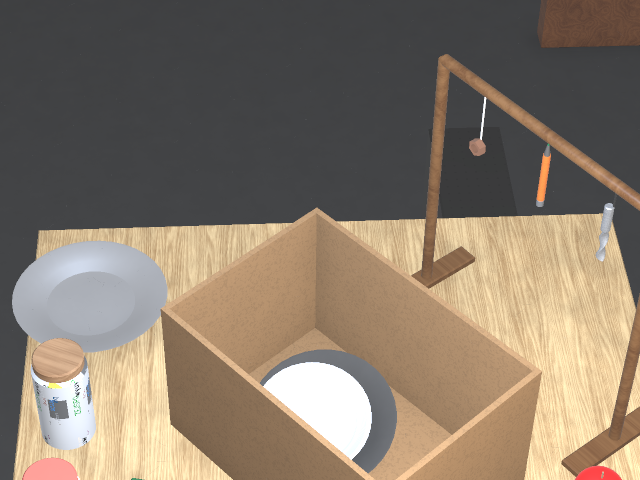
Operator: how far between the pen at (543, 177) and the plate at (90, 295)
A rough figure will do. Tell me briefly.
Robot: About 0.7m, straight-line.
Operator: Can you estimate how far the jar at (63, 393) is from the spot at (438, 349)? A rough figure will do. Answer in a sentence.
Robot: The distance is about 0.5m.
Operator: Let me know the depth of the plate at (90, 295). A rough figure will do. Tell me briefly.
Robot: Approximately 2.2m.
